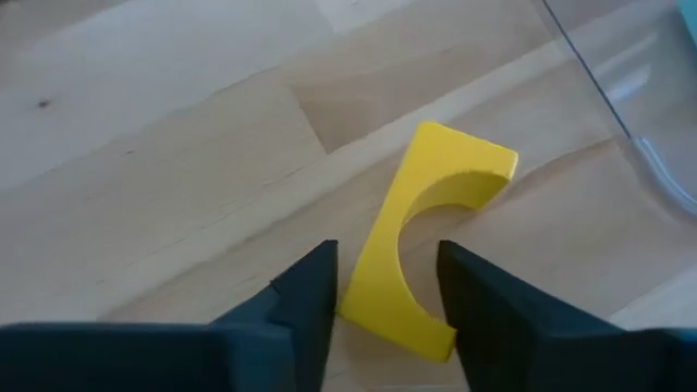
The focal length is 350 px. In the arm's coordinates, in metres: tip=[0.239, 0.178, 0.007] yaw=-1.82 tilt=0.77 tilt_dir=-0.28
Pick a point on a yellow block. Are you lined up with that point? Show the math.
Yellow block: pixel (381, 259)
Spot straight below the gripper: (384, 260)
Offset right in the image ≈ -0.002 m
Offset up in the image ≈ -0.005 m
Image right, in the arm's axes = (cos(yaw), sin(yaw)) = (cos(-1.82), sin(-1.82)) = (-0.247, -0.969)
Image up, in the arm's axes = (-sin(yaw), cos(yaw)) = (0.969, -0.247)
Move = offset right * image right + offset up * image up = -0.002 * (-0.247, -0.969) + (-0.005) * (0.969, -0.247) = (-0.004, 0.003) m
Goal = tip + move = (0.239, 0.178) + (-0.004, 0.003) = (0.235, 0.181) m
Length of the move = sqrt((-0.004)^2 + 0.003^2) = 0.005 m
Lined up (within 0.02 m)? 0.005 < 0.02, so yes
